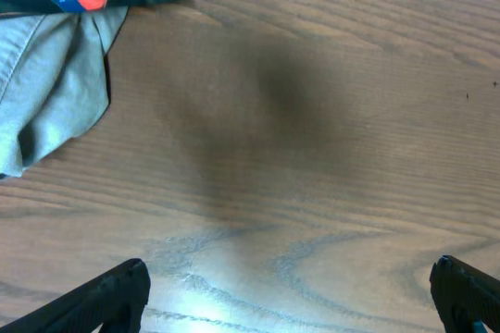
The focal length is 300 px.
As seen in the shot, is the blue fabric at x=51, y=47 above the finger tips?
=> Yes.
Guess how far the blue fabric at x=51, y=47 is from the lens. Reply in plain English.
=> That's 8.4 inches.
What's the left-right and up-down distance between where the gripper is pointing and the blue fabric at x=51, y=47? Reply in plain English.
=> Approximately 6.7 inches to the left and 2.2 inches up.
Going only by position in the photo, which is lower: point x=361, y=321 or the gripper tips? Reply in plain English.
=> In the photo, point x=361, y=321 appears lower than the gripper tips.
